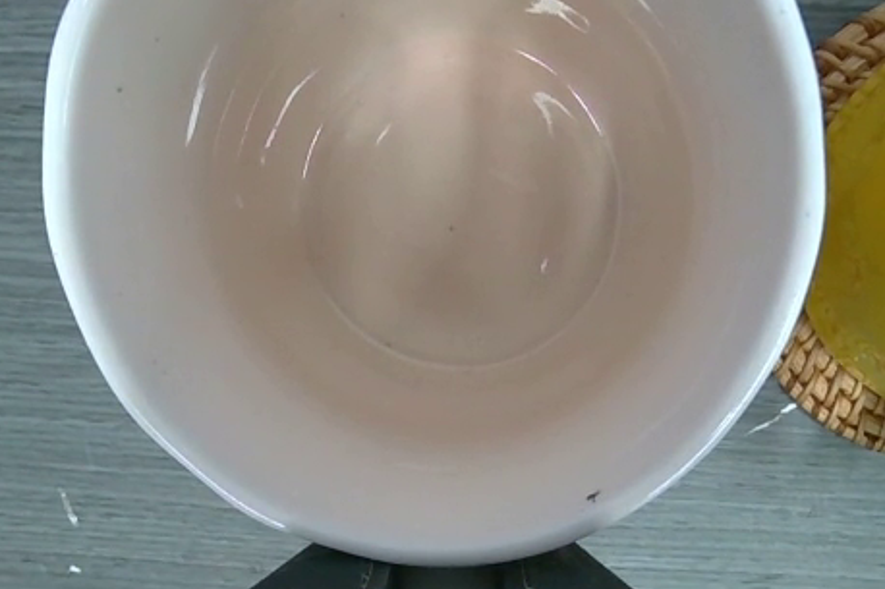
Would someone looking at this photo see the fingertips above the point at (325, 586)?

yes

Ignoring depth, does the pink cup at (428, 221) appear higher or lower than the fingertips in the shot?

higher

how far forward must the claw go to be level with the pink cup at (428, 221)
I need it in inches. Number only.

1.3

